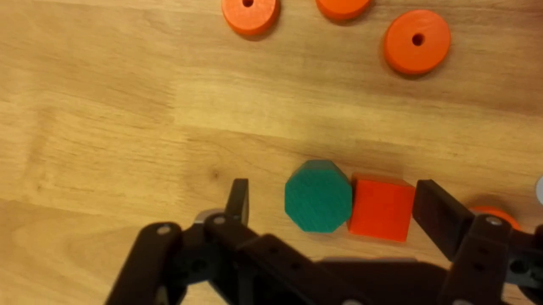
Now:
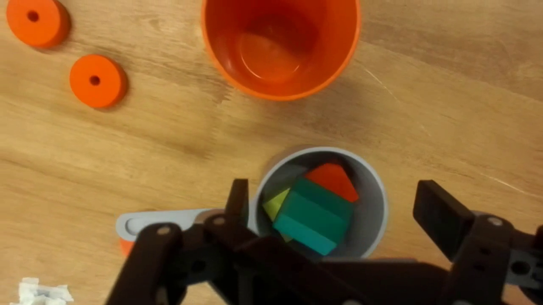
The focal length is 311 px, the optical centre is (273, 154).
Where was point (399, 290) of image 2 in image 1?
on the gripper
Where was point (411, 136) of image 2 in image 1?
out of view
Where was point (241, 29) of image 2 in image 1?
out of view
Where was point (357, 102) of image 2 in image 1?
out of view
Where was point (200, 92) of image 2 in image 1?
[542, 31]
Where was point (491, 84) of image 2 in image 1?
out of view
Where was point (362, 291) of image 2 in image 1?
on the gripper
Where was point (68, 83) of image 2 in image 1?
[374, 55]
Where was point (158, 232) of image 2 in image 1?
on the gripper
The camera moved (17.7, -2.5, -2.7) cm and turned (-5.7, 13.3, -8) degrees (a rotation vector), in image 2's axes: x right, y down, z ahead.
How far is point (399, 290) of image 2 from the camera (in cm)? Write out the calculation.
Same point in image 1: it moves with the camera, so can't triangulate
Depth by eye ≈ 8.4 cm
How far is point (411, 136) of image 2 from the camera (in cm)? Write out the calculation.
Same point in image 1: out of view, so can't triangulate
Depth by eye ≈ 25.2 cm
